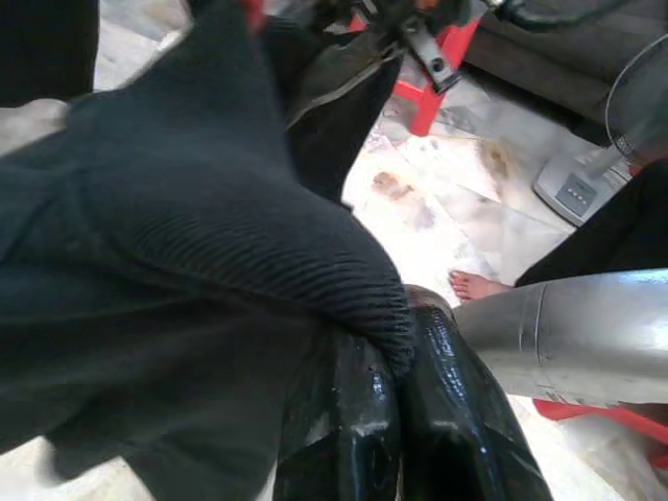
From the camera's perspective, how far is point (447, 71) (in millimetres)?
225

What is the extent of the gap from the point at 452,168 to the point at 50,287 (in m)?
1.207

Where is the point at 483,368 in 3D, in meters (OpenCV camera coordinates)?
(0.024, 0.019, 0.068)

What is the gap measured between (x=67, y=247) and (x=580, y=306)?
12.79 inches

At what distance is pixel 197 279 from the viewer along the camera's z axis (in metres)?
0.074

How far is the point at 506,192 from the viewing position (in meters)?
1.274

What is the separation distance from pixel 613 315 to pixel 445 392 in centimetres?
28.7

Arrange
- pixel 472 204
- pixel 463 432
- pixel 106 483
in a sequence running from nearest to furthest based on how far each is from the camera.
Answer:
pixel 463 432 → pixel 106 483 → pixel 472 204

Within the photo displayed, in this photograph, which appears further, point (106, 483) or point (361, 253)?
point (106, 483)

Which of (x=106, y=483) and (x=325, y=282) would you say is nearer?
(x=325, y=282)

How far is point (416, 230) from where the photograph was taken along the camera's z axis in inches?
41.52

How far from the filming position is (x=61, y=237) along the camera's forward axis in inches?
3.42

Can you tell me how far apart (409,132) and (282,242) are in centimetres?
123.0

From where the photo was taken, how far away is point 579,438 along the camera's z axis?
986 mm

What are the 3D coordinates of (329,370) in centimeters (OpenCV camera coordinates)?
(-0.1, 1.8, 6.4)

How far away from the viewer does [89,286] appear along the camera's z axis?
0.287 feet

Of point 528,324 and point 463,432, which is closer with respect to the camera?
point 463,432

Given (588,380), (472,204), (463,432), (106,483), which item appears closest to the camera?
(463,432)

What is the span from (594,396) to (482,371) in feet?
1.024

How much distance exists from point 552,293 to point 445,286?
67.3 cm

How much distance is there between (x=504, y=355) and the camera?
0.355 m

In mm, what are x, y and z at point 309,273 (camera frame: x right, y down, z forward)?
(-5, 4, 67)

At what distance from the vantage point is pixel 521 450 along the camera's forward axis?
0.061m
